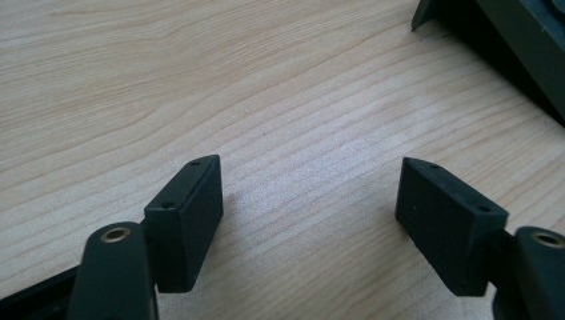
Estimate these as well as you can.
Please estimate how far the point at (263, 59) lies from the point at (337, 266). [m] 0.105 meters or so.
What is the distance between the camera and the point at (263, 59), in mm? About 148 millimeters.
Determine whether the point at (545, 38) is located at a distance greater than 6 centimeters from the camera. Yep
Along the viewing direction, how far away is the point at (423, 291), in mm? 97 millimeters.
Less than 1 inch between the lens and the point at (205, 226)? Nope
